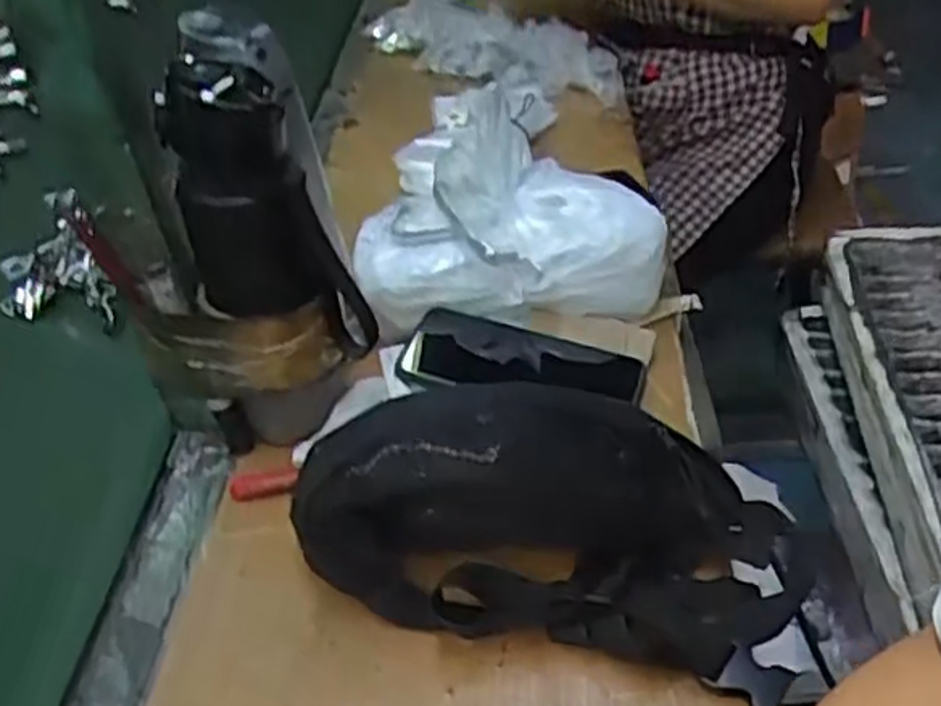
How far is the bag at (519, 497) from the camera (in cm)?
51.7
